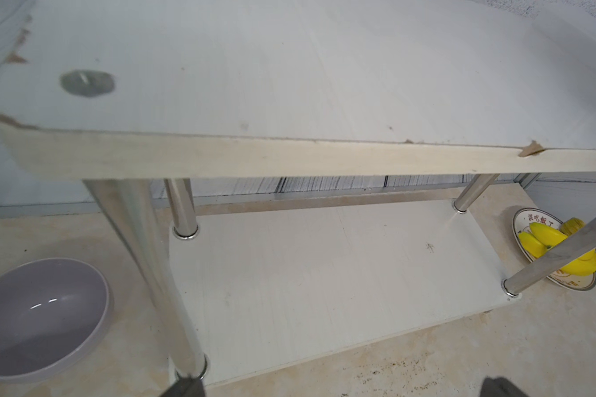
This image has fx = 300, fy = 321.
- Could you tell me how far to the left or right the smaller lilac bowl at (35, 320) is from the fingers? Report lengths in m. Number only. Use signs: + is left.
= 0.314
- how far ahead along the gripper direction is the smaller lilac bowl at (35, 320)
Report lengths in m. Number only.
= 0.171
